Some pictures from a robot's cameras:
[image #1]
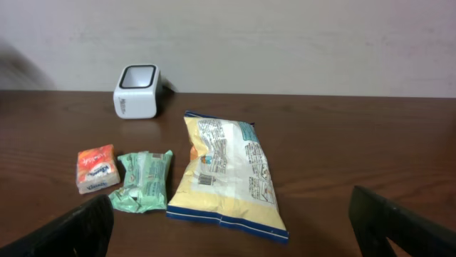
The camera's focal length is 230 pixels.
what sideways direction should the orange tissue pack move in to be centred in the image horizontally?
right

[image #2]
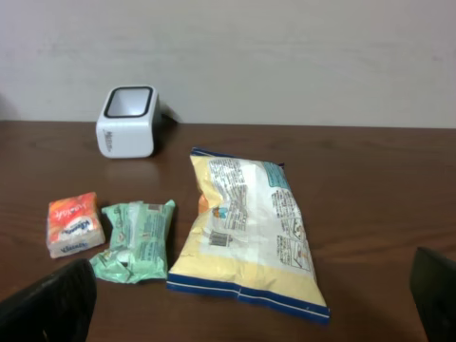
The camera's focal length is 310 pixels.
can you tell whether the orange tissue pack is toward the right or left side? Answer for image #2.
left

